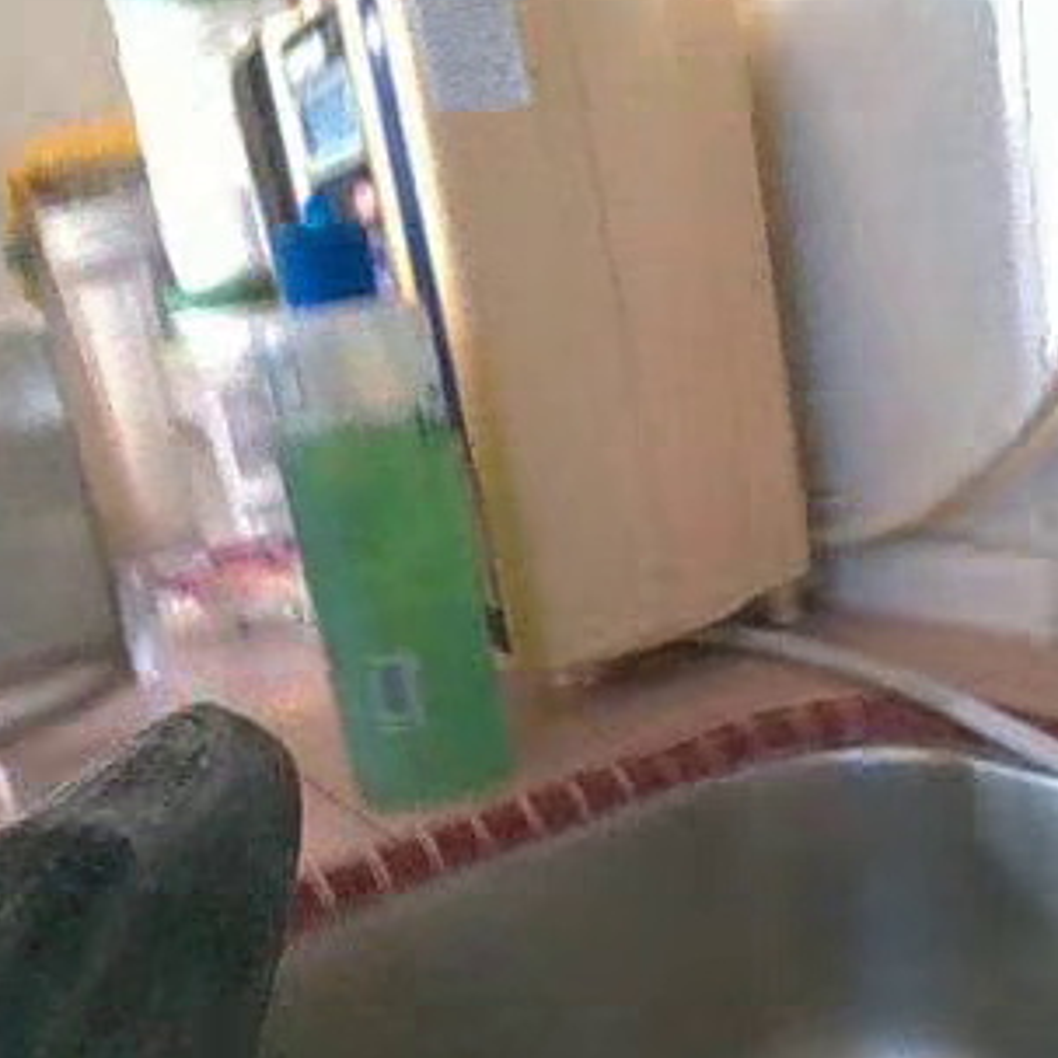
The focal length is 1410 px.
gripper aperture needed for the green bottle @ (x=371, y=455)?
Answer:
I'd say 5.9 cm.
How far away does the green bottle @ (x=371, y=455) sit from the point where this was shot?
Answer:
It's roughly 45.9 cm from the lens.
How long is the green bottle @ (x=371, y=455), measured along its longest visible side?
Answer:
It measures roughly 19.7 cm.
